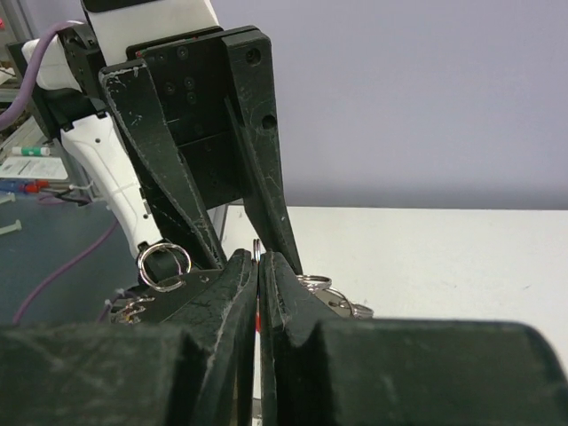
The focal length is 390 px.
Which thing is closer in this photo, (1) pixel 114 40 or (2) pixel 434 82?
(1) pixel 114 40

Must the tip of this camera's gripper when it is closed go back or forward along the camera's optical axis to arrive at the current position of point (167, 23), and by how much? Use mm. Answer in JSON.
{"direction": "forward", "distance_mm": 28}

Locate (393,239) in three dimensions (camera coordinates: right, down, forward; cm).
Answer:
(20.1, 4.8, 72.3)

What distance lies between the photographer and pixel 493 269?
2.209 ft

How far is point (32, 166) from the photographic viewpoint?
0.859 meters

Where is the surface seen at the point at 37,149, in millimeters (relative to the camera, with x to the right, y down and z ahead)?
(-605, -156, 909)

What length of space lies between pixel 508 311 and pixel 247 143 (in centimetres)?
58.9

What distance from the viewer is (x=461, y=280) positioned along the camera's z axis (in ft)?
2.137

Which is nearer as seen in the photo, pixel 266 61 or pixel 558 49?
pixel 266 61

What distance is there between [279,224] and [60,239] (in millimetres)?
663

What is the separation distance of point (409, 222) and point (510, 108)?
26.3 cm

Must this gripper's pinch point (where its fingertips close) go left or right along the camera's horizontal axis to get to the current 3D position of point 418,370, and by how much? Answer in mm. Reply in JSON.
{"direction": "right", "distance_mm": 21}

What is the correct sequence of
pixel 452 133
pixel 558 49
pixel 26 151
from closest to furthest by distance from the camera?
pixel 558 49 < pixel 452 133 < pixel 26 151

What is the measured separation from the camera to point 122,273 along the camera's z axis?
64.3cm

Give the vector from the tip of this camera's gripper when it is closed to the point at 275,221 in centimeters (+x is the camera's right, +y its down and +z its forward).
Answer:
(0.6, -1.4, 3.6)

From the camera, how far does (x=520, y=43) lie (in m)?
0.617

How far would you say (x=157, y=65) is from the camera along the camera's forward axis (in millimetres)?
172

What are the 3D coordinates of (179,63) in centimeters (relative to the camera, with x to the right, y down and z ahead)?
(-4.8, -6.9, 17.6)

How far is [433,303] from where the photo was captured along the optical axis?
2.023 ft

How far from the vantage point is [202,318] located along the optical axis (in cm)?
8.1

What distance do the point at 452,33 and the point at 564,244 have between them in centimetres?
43.6

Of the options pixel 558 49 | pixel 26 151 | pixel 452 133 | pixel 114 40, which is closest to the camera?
pixel 114 40

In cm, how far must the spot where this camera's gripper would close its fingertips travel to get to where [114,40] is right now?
12.1

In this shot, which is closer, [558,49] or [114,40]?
[114,40]

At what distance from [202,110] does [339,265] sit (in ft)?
1.709

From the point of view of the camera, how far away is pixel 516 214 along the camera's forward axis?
2.565 feet

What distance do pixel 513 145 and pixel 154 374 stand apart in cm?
84.3
